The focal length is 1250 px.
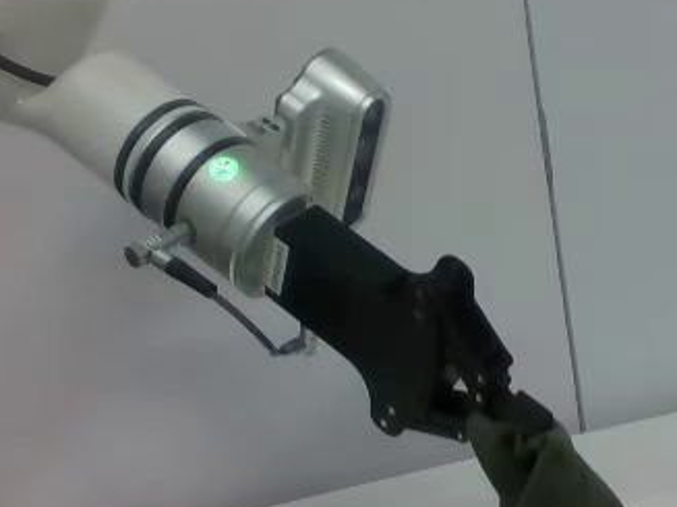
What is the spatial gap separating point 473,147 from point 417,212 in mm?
60

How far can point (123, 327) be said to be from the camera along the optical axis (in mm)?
831

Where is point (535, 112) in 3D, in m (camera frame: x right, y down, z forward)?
(0.139, -0.100, 0.876)

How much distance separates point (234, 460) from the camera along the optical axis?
853 millimetres

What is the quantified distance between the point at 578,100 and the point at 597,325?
16.4cm

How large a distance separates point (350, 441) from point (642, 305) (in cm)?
23.7

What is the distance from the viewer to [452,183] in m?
0.87

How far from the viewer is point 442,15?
2.798 feet

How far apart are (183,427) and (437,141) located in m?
0.26

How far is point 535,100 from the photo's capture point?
0.88m

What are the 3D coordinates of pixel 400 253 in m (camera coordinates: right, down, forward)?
(0.043, 0.000, 0.865)

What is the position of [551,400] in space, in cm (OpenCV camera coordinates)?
(15.4, 10.7, 89.9)

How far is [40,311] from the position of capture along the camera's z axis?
32.25 inches

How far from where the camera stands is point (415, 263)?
0.87 m

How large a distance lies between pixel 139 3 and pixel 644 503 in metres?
0.44

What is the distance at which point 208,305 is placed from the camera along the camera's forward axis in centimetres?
84.1

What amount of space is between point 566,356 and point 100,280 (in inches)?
13.01

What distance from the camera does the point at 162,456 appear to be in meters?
0.84
